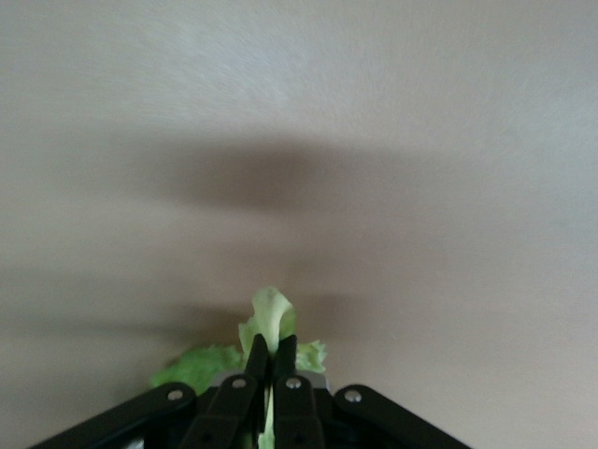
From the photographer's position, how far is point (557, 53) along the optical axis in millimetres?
176

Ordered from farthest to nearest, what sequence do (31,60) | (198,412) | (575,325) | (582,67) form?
(575,325) > (582,67) > (31,60) > (198,412)

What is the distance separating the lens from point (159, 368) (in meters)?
0.20

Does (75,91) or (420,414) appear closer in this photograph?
(75,91)

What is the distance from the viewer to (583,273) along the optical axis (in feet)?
0.70

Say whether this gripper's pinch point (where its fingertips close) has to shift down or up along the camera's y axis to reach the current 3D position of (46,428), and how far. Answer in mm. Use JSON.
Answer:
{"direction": "down", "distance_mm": 57}

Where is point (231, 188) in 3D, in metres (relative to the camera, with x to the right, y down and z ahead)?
(-0.035, -0.019, 0.179)

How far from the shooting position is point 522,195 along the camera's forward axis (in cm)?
19.5

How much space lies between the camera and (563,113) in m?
0.18

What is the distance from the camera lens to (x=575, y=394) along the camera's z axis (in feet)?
0.79

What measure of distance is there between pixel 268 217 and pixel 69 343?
129 millimetres

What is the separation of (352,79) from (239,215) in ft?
0.28

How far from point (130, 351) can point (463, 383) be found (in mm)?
202

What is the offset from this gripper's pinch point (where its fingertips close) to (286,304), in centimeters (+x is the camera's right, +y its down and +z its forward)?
(0.4, -2.1, 1.3)

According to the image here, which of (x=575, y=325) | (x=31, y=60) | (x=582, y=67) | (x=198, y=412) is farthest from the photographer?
(x=575, y=325)

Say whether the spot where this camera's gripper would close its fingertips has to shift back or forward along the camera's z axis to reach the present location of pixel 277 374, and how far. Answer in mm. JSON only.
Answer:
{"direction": "back", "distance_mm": 38}

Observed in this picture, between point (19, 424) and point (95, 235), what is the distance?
0.412 feet

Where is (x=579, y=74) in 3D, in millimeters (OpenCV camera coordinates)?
(140, -76, 180)

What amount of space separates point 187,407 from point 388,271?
128mm

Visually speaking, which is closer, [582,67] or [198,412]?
[198,412]

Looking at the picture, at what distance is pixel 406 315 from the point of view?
0.687ft

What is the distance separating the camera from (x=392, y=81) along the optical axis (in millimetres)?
172

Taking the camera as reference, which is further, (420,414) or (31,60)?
(420,414)

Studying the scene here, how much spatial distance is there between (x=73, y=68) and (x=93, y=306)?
0.382 feet

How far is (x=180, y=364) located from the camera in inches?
7.76

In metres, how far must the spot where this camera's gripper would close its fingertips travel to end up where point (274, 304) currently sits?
0.02

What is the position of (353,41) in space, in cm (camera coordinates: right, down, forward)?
(2.4, -8.5, 16.5)
